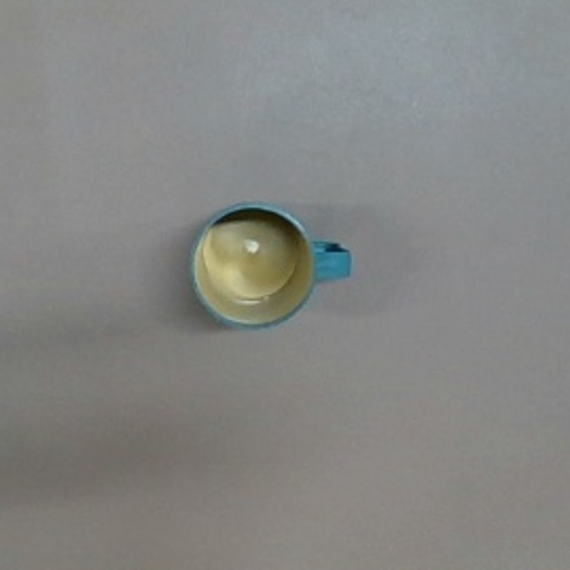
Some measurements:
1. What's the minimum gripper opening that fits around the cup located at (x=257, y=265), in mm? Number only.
93
